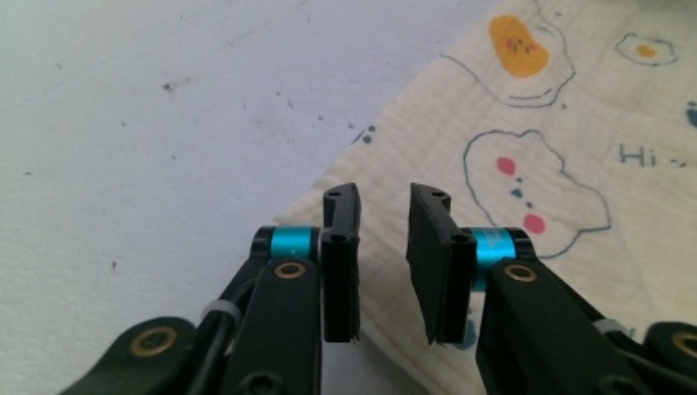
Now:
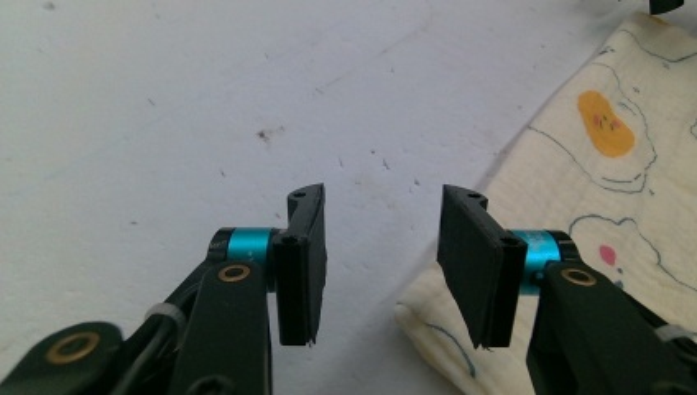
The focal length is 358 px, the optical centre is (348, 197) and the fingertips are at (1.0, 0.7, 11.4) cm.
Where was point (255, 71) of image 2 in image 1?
[167, 31]
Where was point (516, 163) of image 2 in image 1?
[414, 86]
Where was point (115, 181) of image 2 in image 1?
[14, 138]
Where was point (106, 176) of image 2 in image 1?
[4, 134]
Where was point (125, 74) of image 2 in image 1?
[35, 43]
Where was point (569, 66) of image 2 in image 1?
out of view
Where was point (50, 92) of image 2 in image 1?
out of view
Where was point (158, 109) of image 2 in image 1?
[65, 72]
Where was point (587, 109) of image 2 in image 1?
[500, 33]
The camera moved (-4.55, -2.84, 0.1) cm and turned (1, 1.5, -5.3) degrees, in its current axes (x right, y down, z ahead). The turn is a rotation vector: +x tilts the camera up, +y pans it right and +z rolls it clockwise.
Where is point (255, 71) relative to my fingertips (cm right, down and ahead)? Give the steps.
Same point in image 1: (167, 31)
Lens distortion: small
With the camera's turn undone = (167, 31) rotated by (-1, -1.5, 5.3) degrees = (173, 20)
Shift in x = 173 − 255 = -82 px
Pixels from centre = 173 − 348 = -175 px
Depth = (focal length × move right − pixels from centre × move ahead) ÷ shift = (358 × (-4.55) − (-175) × 0.1) ÷ (-82) = (-1628.9 − (-17.5)) ÷ (-82) = -1611.4 ÷ (-82) = 19.7 cm
Right of the camera = (x − centre x) × depth ÷ focal length = (255 − 348) × 19.7 ÷ 358 = -5.1 cm
Down from the camera = (y − centre y) × depth ÷ focal length = (71 − 197) × 19.7 ÷ 358 = -6.9 cm
From the fingertips = (right, down, depth) − fingertips = (-5.1, -6.9, 19.7) − (1.0, 0.7, 11.4) = (-6.1, -7.6, 8.3) cm
Would closing now pinch that exact spot? no
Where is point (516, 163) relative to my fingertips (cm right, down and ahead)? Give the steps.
Same point in image 1: (414, 86)
Lens distortion: small
With the camera's turn undone = (414, 86) rotated by (-1, -1.5, 5.3) degrees = (414, 99)
Shift in x = 414 − 516 = -102 px
Pixels from centre = 414 − 348 = 66 px
Depth = (focal length × move right − pixels from centre × move ahead) ÷ shift = (358 × (-4.55) − 66 × 0.1) ÷ (-102) = (-1628.9 − 6.6) ÷ (-102) = -1635.5 ÷ (-102) = 16.0 cm
Right of the camera = (x − centre x) × depth ÷ focal length = (516 − 348) × 16.0 ÷ 358 = 7.5 cm
Down from the camera = (y − centre y) × depth ÷ focal length = (163 − 197) × 16.0 ÷ 358 = -1.5 cm
From the fingertips = (right, down, depth) − fingertips = (7.5, -1.5, 16.0) − (1.0, 0.7, 11.4) = (6.5, -2.2, 4.6) cm
Would closing now pinch that exact spot? no
